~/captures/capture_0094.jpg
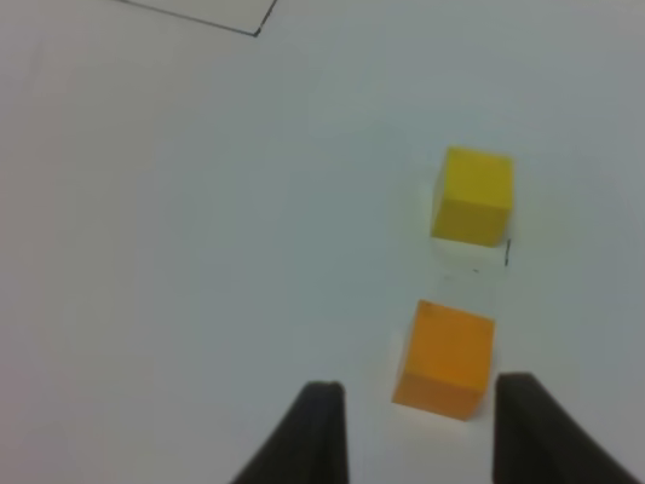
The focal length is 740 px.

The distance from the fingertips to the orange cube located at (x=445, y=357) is 0.238m.
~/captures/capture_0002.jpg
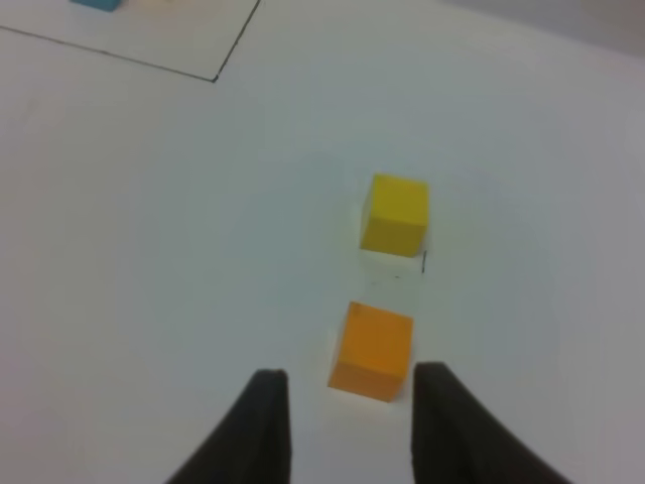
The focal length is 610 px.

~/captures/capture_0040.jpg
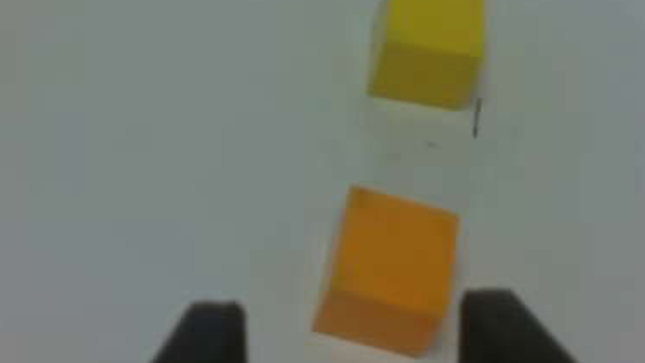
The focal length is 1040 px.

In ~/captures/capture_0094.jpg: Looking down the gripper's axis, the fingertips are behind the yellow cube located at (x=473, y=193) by 0.293m.
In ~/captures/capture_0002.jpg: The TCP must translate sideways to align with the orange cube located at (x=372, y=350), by 0.031m right.
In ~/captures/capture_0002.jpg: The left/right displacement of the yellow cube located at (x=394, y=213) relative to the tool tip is 0.054m right.
